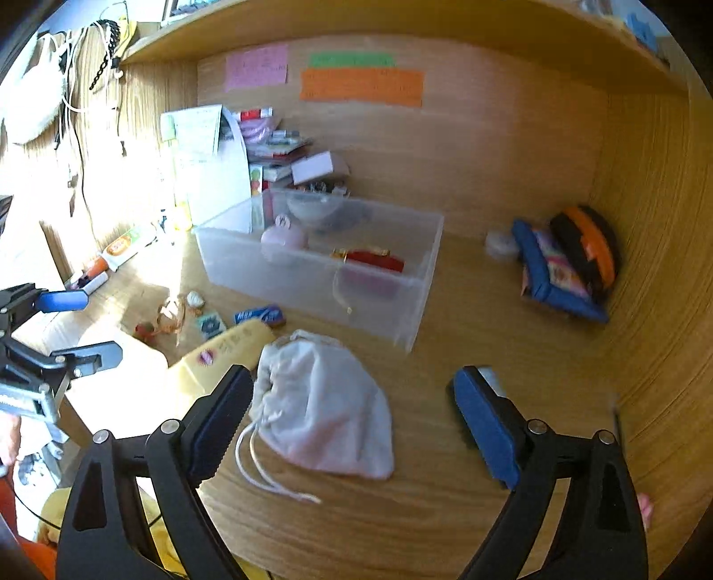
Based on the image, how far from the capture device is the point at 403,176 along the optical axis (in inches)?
16.76

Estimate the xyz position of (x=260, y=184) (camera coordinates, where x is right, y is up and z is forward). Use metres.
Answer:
(-0.143, 0.170, 0.381)

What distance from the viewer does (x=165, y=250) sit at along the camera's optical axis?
37.2 cm

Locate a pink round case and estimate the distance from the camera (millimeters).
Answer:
(285, 237), 330 millimeters

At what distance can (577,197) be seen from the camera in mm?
327

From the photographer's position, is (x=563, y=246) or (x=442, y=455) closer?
(x=442, y=455)

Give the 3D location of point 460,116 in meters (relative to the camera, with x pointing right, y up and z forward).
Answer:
(0.166, 0.278, 0.337)

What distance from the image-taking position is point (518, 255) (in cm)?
38.1

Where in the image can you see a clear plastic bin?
(321, 286)

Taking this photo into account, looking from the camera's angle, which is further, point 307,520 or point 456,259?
point 456,259

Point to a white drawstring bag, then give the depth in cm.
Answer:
[325,402], 16.0 cm

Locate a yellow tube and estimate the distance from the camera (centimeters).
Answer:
(227, 348), 20.2 centimeters

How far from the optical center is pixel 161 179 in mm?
398

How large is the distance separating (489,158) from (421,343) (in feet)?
1.056

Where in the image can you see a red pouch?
(374, 261)

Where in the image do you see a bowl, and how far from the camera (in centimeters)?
[312,201], 36.8 centimeters

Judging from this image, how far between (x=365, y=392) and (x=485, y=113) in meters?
0.422

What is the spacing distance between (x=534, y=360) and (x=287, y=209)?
384mm

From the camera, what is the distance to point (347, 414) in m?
0.161

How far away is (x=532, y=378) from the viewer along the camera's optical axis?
8.69 inches

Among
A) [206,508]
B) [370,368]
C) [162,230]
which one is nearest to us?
[206,508]

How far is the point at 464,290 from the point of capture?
32.7 centimetres

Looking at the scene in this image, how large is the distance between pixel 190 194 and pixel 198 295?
10.49 inches
